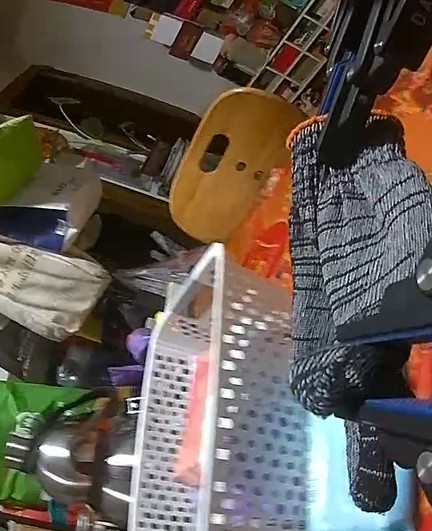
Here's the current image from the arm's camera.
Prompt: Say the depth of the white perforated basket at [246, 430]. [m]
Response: 0.275

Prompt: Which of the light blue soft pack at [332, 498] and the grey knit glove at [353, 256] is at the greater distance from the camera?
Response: light blue soft pack

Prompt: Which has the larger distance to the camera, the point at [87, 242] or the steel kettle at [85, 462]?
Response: point at [87, 242]

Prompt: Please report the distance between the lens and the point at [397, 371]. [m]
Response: 0.113

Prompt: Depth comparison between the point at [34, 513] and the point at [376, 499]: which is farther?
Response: point at [34, 513]

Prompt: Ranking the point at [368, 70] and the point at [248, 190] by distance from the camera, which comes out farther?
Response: point at [248, 190]

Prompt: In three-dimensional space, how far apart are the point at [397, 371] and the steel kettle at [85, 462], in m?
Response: 0.475

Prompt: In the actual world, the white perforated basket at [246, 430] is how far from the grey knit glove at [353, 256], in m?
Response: 0.173

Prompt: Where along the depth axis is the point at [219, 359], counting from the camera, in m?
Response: 0.295

